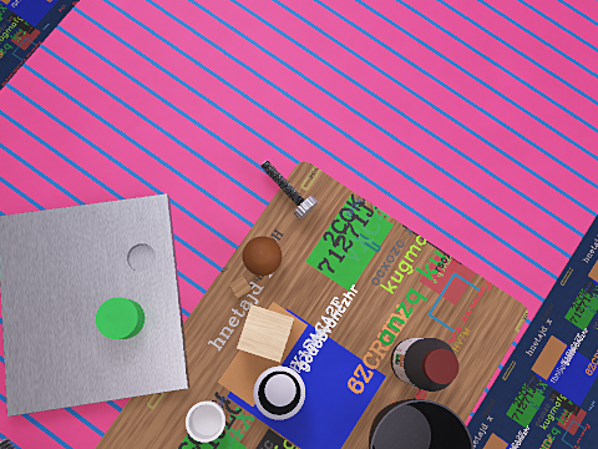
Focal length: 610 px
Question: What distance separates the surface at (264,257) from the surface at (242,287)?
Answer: 4 centimeters.

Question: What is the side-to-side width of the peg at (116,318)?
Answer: 4 centimeters.

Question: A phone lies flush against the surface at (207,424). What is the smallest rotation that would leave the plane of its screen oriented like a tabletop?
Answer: 0°.

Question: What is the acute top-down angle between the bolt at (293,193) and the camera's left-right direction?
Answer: 47°.

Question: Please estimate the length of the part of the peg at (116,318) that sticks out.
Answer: 3 centimeters.

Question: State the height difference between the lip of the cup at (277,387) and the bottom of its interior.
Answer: 3 centimeters.

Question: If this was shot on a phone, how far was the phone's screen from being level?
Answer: 11°.

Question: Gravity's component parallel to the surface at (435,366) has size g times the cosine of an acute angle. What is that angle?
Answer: 90°.

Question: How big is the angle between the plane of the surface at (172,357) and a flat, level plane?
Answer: 0°.

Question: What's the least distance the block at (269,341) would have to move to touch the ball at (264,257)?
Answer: 3 centimeters.

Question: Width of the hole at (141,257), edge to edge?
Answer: 3 centimeters.

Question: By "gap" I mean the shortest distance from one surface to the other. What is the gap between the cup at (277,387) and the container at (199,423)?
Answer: 4 centimeters.

